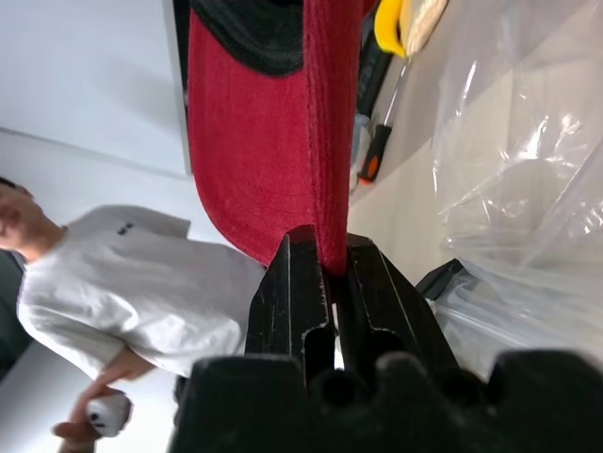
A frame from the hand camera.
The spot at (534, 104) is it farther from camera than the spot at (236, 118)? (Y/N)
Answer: Y
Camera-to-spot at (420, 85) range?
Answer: 0.469 m
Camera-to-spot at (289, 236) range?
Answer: 0.086 m
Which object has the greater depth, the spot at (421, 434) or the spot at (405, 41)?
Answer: The spot at (405, 41)
